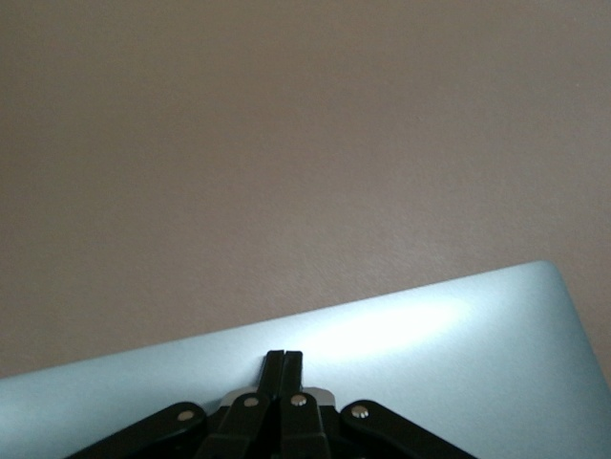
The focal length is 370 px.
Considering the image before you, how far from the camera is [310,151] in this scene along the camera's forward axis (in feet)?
0.70

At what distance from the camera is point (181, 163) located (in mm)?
198

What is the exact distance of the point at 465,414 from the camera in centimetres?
17.2

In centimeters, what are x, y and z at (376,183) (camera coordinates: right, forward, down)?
(3.9, 21.2, -2.9)

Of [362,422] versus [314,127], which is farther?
[314,127]

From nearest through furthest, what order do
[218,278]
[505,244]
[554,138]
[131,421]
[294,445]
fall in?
1. [294,445]
2. [131,421]
3. [218,278]
4. [505,244]
5. [554,138]

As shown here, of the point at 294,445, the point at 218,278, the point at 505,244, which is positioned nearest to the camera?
the point at 294,445

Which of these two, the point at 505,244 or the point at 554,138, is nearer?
the point at 505,244

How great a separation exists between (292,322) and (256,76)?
14.8 centimetres

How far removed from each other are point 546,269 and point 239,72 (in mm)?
212

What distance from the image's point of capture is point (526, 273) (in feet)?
0.67

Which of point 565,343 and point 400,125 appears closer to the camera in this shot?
point 565,343

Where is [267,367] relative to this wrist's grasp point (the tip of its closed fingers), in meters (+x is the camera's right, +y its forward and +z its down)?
(-0.006, -0.020, -0.010)

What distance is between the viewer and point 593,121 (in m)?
0.25

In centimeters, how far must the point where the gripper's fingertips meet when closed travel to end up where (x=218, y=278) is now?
5.5

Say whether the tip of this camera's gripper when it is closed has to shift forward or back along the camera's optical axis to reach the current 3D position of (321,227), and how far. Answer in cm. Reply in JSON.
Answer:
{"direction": "forward", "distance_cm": 3.4}

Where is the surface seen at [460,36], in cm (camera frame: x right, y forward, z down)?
(10.8, 26.1, -14.0)

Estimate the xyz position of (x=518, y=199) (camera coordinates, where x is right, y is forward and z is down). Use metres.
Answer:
(0.128, 0.223, -0.021)

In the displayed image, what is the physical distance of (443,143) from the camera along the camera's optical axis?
0.23 meters

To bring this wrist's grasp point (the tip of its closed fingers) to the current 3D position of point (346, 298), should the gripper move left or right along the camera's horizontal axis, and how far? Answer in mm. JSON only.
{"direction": "right", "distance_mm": 29}

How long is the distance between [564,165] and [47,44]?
322mm

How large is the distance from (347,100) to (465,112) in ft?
0.26

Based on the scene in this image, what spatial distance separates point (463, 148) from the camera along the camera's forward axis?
0.23 metres

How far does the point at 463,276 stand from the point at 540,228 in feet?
0.21

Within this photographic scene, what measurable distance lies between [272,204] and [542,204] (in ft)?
0.54

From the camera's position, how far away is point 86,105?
7.91 inches

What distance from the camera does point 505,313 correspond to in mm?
193
